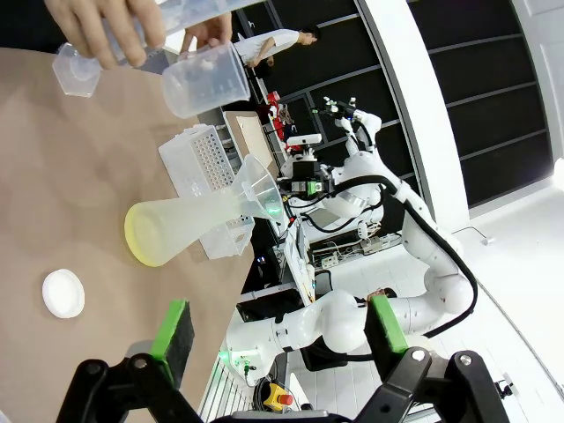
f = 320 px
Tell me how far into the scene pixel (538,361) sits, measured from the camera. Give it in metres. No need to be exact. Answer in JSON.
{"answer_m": 1.8}
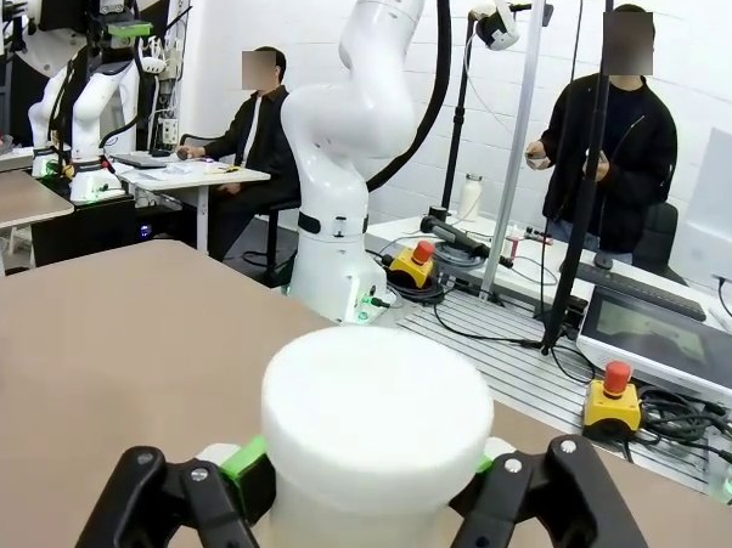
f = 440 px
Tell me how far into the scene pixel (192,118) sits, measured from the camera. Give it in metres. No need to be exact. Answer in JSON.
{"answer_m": 4.1}
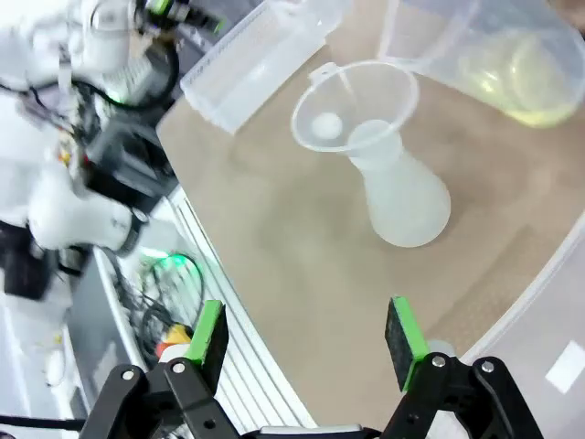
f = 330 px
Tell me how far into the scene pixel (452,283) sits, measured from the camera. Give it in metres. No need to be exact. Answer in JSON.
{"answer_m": 0.4}
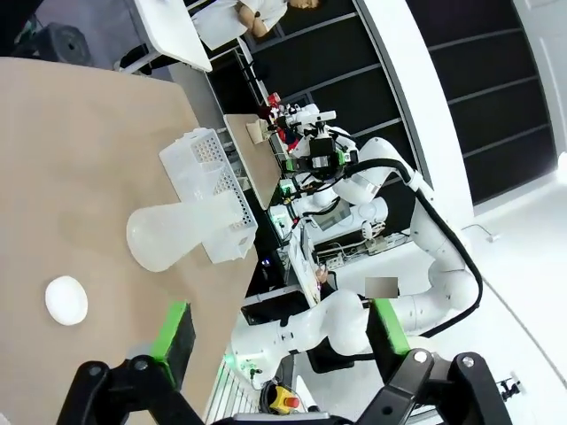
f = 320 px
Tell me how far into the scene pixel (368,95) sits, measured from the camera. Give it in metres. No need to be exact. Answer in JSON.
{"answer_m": 4.2}
